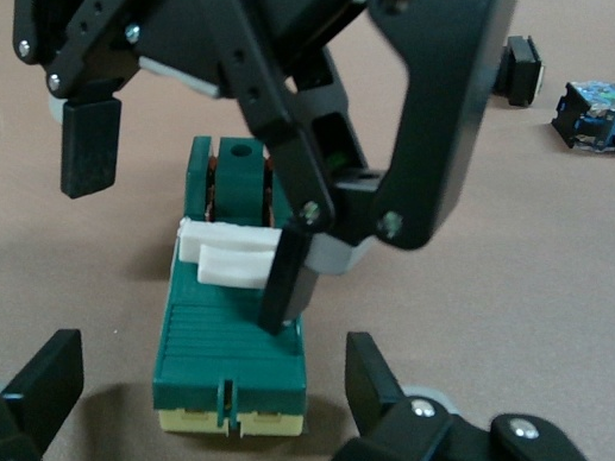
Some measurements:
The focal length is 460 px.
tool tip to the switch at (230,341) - 0.035m.
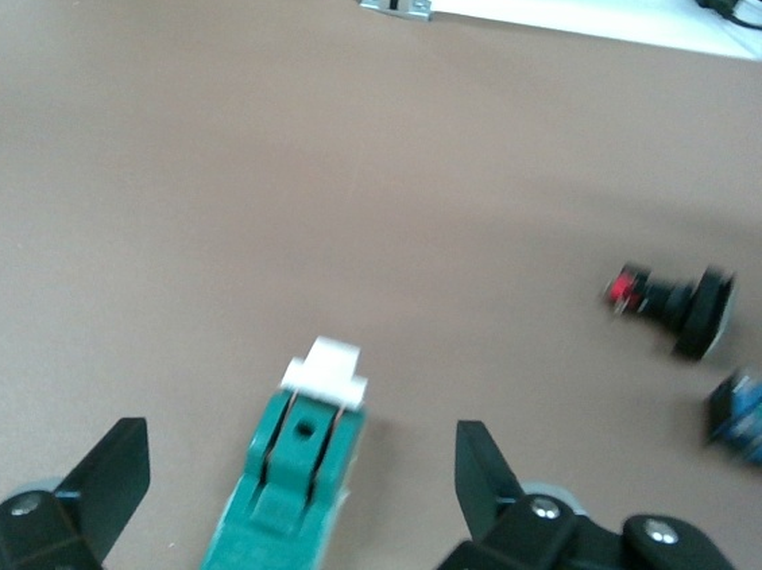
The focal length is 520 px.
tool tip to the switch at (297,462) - 0.058m.
